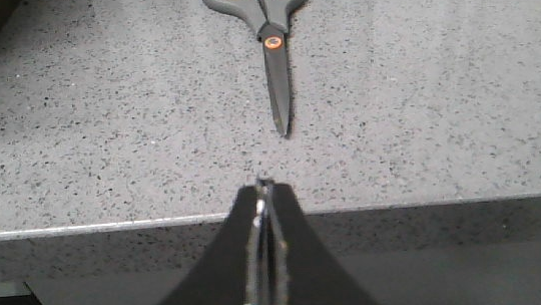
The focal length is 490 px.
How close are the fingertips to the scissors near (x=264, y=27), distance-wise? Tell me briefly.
That's about 23.7 centimetres.

